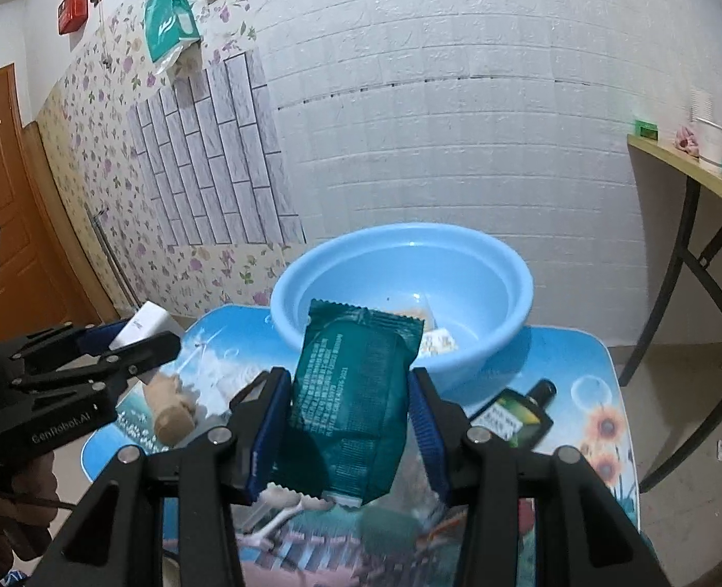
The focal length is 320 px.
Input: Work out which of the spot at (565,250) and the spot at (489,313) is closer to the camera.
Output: The spot at (489,313).
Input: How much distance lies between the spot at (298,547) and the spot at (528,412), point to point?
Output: Approx. 20.8 cm.
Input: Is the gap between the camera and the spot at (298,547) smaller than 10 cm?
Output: Nope.
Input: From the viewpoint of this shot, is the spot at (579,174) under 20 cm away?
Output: Nope.
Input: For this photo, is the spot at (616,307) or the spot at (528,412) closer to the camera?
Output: The spot at (528,412).
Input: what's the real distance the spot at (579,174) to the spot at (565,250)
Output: Approx. 20.3 cm.
